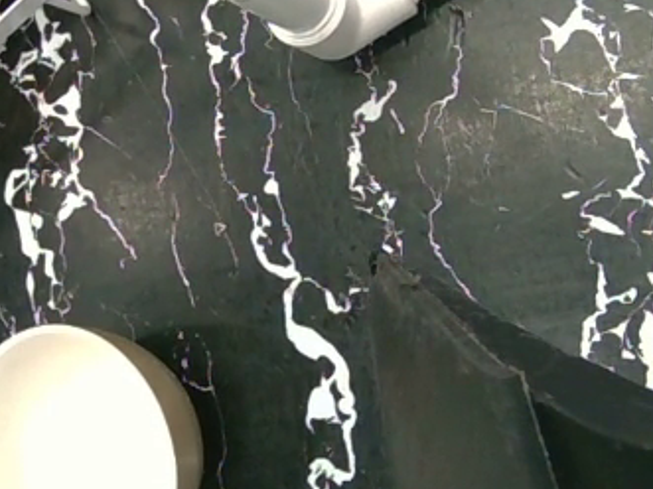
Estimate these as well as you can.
Input: How far does the camera sit from the spot at pixel column 190, row 442?
Output: 36.0 cm
Input: The spot at pixel column 289, row 164 from the spot at pixel column 338, row 304, distance?
Output: 6.5 cm
Input: How far away does the spot at pixel column 322, row 144 sit from the point where this was shot?
Output: 37.7 cm
Input: What is the true 3D distance from the spot at pixel column 83, row 22 to the spot at pixel column 322, row 144?
Output: 14.7 cm
